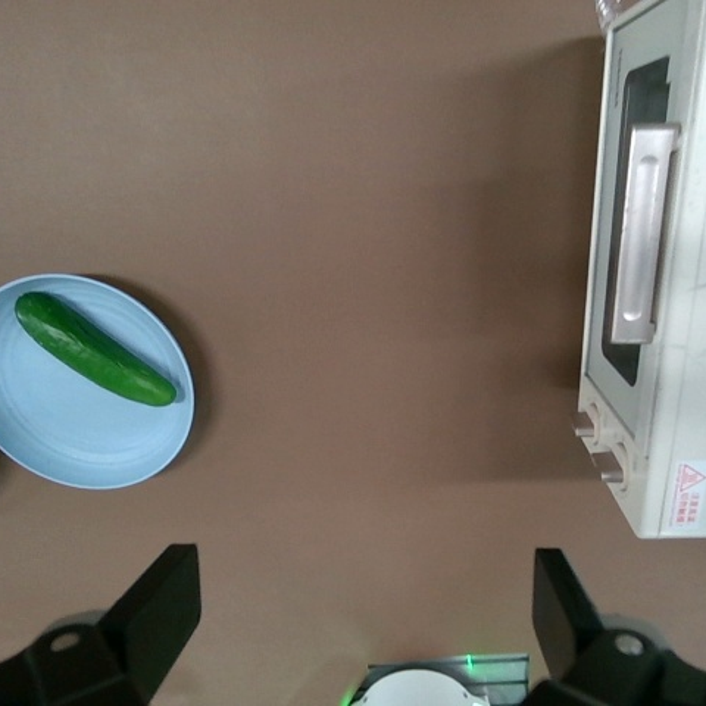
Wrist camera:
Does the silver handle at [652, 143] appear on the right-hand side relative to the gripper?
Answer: yep
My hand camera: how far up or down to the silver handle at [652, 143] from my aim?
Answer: up 15.2 centimetres
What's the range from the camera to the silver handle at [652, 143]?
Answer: 32.7 centimetres
